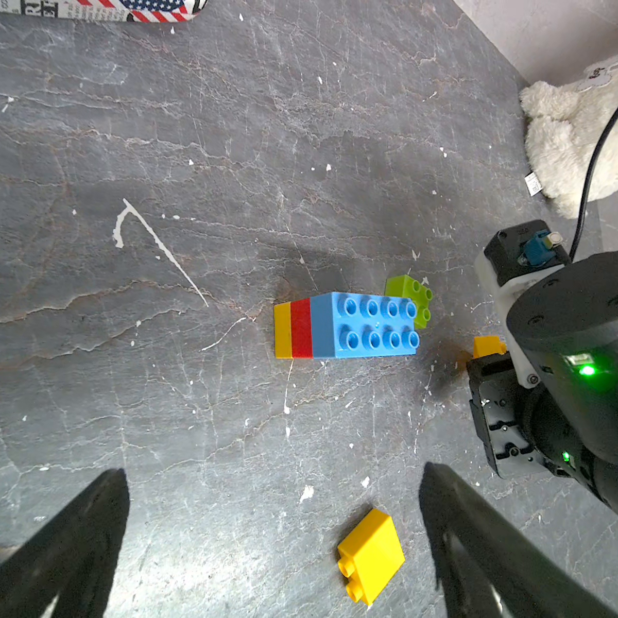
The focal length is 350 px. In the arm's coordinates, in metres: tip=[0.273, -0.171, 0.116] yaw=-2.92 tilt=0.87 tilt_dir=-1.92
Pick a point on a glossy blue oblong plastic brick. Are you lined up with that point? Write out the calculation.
Glossy blue oblong plastic brick: at (360, 325)
Going straight down, the gripper lands at: (169, 439)
Error right in the image ≈ 0.078 m
Error up in the image ≈ 0.055 m
Image right, in the arm's axes = (cos(yaw), sin(yaw)) = (cos(-2.92), sin(-2.92)) = (-0.976, -0.220)
Image up, in the arm's axes = (-sin(yaw), cos(yaw)) = (0.220, -0.976)
Move = error right × image right + error up × image up = 0.078 × (-0.976, -0.220) + 0.055 × (0.220, -0.976) = (-0.064, -0.071) m
Target = tip + move = (0.273, -0.171) + (-0.064, -0.071) = (0.209, -0.242) m
Distance to move = √((-0.064)² + (-0.071)²) = 0.096 m
Lined up (within 0.02 m)? 0.096 ≥ 0.02, so no
